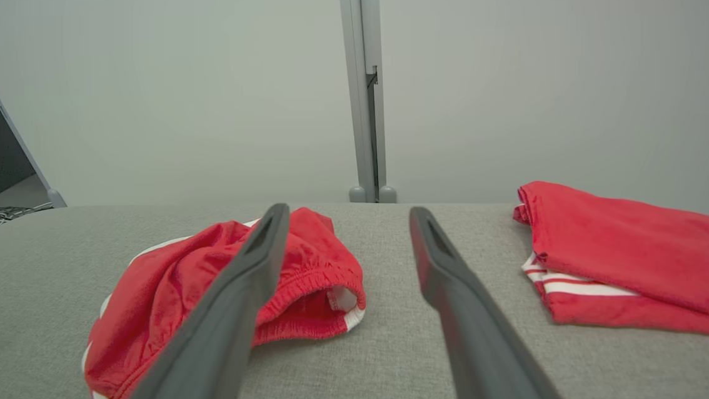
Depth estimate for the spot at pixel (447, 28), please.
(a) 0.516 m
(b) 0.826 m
(a) 0.516 m

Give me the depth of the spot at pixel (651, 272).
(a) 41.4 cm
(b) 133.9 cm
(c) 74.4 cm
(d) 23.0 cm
(d) 23.0 cm

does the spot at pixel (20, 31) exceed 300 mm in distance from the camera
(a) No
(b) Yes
(b) Yes

